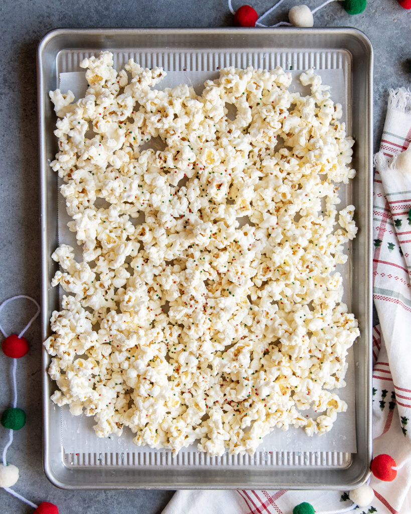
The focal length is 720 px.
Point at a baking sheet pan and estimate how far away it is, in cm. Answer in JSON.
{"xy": [208, 59], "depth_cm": 72.4}
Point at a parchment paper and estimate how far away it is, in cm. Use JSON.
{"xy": [276, 439], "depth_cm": 72.3}
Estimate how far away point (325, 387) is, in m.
0.715
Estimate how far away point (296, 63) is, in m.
0.726
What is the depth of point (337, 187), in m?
0.721
